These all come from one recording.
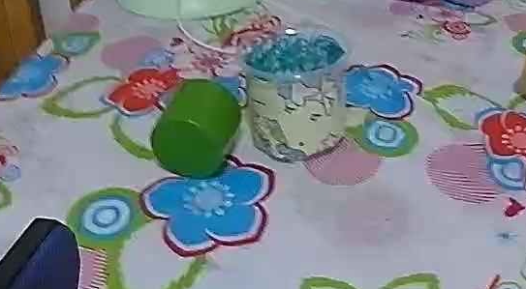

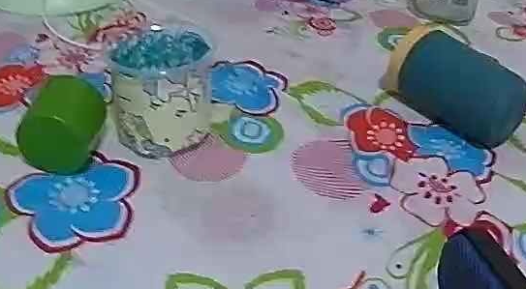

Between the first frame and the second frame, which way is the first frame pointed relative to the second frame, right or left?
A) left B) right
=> A) left
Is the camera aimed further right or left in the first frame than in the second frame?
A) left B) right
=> A) left
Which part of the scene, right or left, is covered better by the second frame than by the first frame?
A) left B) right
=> B) right
